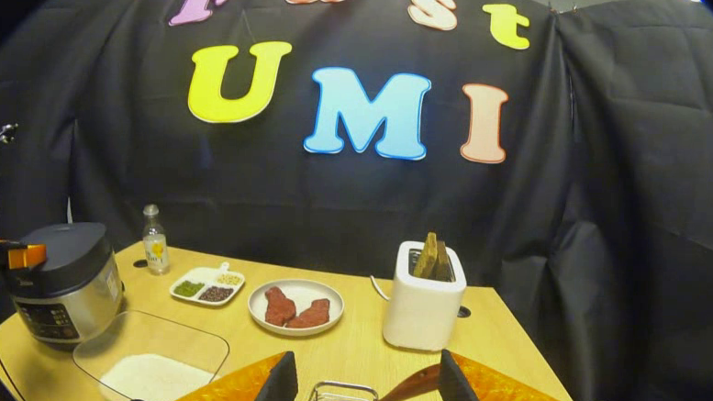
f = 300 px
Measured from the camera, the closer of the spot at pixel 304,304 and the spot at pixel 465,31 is the spot at pixel 304,304.
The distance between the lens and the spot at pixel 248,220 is eighty-nine centimetres.
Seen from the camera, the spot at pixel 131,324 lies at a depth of forty-one centimetres.
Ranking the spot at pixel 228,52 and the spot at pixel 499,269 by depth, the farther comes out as the spot at pixel 499,269.
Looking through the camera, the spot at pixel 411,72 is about eighty-five centimetres away.
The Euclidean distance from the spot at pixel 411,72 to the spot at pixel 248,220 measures seventy-three centimetres.
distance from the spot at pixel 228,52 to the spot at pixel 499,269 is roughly one hundred twenty-three centimetres
